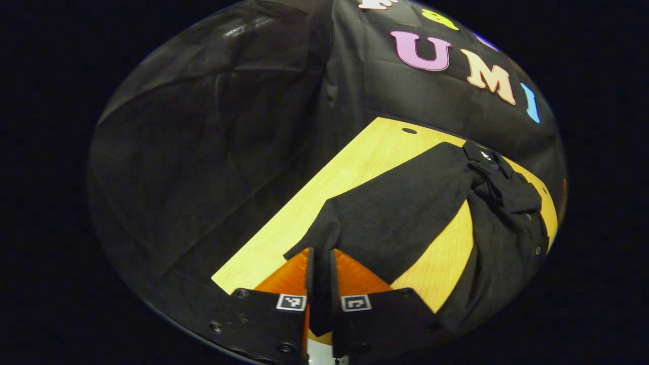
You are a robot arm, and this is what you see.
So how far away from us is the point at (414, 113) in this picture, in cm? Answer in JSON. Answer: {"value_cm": 63.4}
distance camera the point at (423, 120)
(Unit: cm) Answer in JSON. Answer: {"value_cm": 63.4}
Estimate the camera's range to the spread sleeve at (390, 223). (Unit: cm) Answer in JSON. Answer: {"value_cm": 15.7}
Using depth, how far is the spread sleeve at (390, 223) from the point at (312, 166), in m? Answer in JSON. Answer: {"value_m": 0.596}
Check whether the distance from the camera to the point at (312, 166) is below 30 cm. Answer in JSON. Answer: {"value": false}
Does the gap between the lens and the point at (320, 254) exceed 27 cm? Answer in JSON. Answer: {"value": false}
